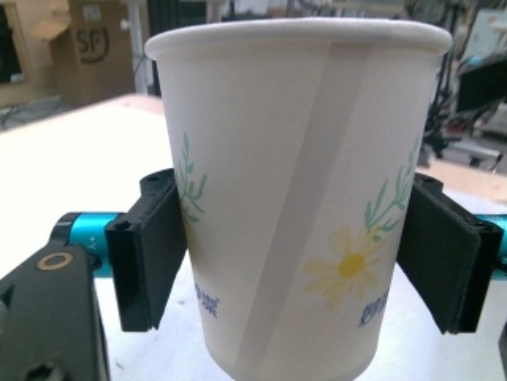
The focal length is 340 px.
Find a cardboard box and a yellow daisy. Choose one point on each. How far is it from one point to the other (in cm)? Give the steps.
Cardboard box: pixel (84, 35), depth: about 199.9 cm
Yellow daisy: pixel (346, 277), depth: about 6.5 cm
Gap across the image: about 136.8 cm
Depth gap = 199.9 - 6.5 = 193.4 cm
Distance = sqrt(gap across the image^2 + depth gap^2) = sqrt(136.8^2 + 193.4^2) = 236.9 cm
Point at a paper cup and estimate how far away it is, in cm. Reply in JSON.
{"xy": [297, 96], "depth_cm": 5.4}
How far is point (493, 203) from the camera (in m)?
0.30
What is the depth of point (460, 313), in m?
0.06
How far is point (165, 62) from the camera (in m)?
0.07
